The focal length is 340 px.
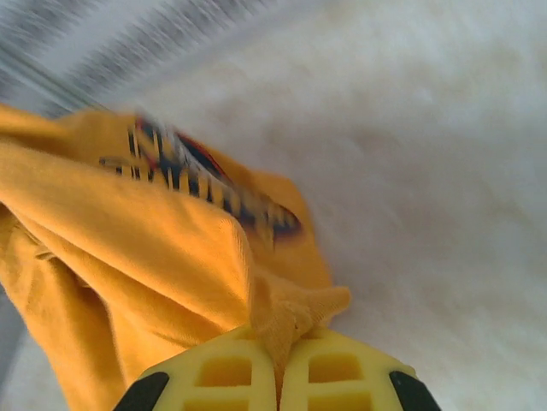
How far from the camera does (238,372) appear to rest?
7.2cm

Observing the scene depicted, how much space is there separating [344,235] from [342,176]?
6.5cm

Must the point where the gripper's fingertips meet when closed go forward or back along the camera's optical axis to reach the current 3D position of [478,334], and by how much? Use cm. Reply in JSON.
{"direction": "forward", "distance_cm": 14.0}

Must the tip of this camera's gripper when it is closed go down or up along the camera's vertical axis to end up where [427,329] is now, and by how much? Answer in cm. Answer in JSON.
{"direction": "down", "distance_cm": 5.5}

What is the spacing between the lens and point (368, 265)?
0.30 meters

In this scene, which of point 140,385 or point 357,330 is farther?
point 357,330

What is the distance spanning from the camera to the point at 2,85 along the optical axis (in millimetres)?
657

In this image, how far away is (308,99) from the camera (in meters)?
0.43

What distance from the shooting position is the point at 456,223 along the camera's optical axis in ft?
0.89

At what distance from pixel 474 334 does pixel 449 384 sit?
0.04 metres

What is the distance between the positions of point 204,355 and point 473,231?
25.7cm

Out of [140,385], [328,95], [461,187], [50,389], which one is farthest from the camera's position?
[50,389]

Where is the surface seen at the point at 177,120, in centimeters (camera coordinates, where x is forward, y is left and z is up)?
(59.5, 17.1, 15.7)

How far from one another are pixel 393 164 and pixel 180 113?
1.360 feet

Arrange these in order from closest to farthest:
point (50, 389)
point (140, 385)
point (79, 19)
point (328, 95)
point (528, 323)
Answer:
point (140, 385) → point (528, 323) → point (328, 95) → point (50, 389) → point (79, 19)

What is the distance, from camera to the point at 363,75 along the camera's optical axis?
39.0cm

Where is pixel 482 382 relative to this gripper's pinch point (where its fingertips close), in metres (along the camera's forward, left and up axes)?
(0.128, -0.138, -0.080)

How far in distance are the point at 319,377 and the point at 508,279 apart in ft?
0.75

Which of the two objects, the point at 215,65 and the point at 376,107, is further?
the point at 215,65

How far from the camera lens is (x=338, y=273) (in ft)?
1.02

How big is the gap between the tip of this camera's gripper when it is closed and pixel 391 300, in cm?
20.9

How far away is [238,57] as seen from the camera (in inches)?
22.21

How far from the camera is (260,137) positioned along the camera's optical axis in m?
0.45

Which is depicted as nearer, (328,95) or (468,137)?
(468,137)

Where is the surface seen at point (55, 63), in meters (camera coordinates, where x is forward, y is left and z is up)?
(0.684, 0.450, 0.299)

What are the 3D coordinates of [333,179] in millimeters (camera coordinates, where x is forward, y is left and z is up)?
(356, -64, 31)

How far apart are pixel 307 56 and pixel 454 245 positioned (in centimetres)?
32.5
